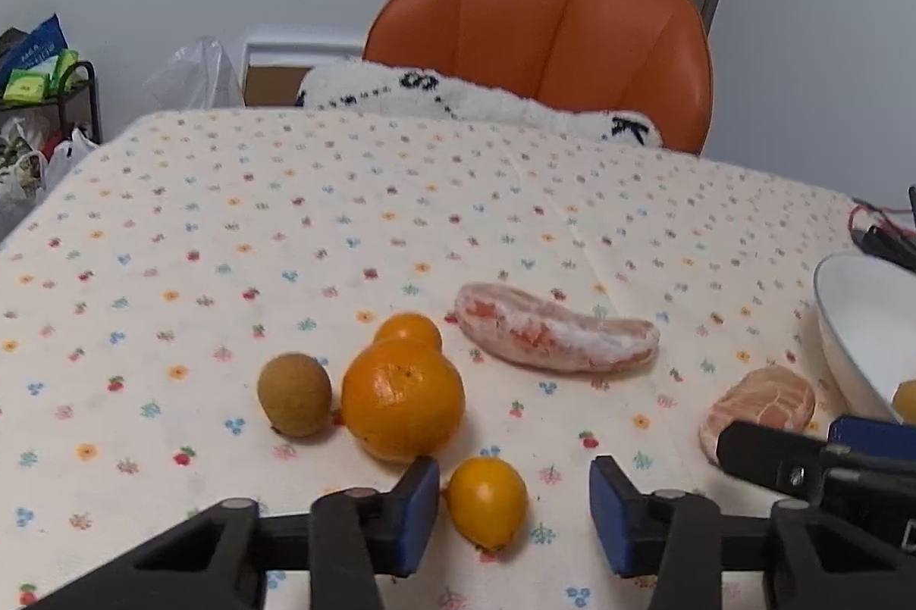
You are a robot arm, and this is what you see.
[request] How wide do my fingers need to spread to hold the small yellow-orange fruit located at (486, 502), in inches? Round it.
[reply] From the image, the width of the small yellow-orange fruit located at (486, 502) is estimated at 1 inch.
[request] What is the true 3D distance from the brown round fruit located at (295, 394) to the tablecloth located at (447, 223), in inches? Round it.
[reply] The vector from the brown round fruit located at (295, 394) to the tablecloth located at (447, 223) has a length of 6 inches.
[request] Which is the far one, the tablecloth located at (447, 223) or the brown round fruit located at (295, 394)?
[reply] Of the tablecloth located at (447, 223) and the brown round fruit located at (295, 394), the one with the larger depth is the tablecloth.
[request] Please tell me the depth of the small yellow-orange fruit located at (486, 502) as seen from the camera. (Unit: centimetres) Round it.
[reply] The depth of the small yellow-orange fruit located at (486, 502) is 16 centimetres.
